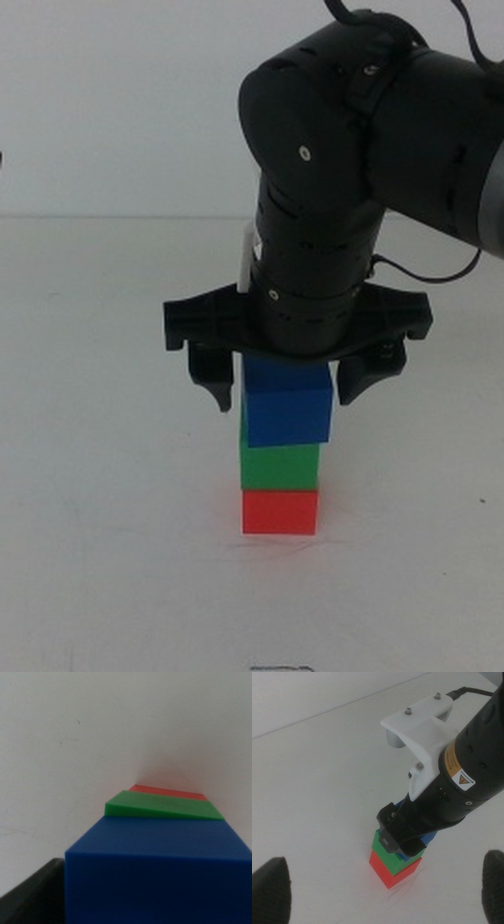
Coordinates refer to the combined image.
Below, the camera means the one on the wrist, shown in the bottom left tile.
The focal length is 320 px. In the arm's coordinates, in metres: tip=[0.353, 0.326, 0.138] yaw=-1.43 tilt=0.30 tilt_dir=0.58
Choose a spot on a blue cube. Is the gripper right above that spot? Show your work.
Blue cube: at (160, 875)
Going straight down, the gripper lands at: (161, 881)
Error right in the image ≈ 0.002 m
Error up in the image ≈ 0.011 m
Image right, in the arm's axes = (cos(yaw), sin(yaw)) = (cos(-1.43), sin(-1.43)) = (0.140, -0.990)
Image up, in the arm's axes = (-sin(yaw), cos(yaw)) = (0.990, 0.140)
Move = error right × image right + error up × image up = 0.002 × (0.140, -0.990) + 0.011 × (0.990, 0.140) = (0.011, 0.000) m
New position = tip + move = (0.353, 0.326) + (0.011, 0.000) = (0.364, 0.326) m
Distance to move = √(0.011² + 0.000²) = 0.011 m
Lined up (within 0.02 m)? 0.011 < 0.02, so yes
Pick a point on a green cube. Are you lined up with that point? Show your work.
Green cube: at (164, 806)
Going straight down, the gripper lands at: (161, 881)
Error right in the image ≈ -0.003 m
Error up in the image ≈ 0.023 m
Image right, in the arm's axes = (cos(yaw), sin(yaw)) = (cos(-1.43), sin(-1.43)) = (0.140, -0.990)
Image up, in the arm's axes = (-sin(yaw), cos(yaw)) = (0.990, 0.140)
Move = error right × image right + error up × image up = -0.003 × (0.140, -0.990) + 0.023 × (0.990, 0.140) = (0.022, 0.006) m
New position = tip + move = (0.353, 0.326) + (0.022, 0.006) = (0.375, 0.332) m
Distance to move = √(0.022² + 0.006²) = 0.023 m
Lined up (within 0.02 m)? 0.023 ≥ 0.02, so no
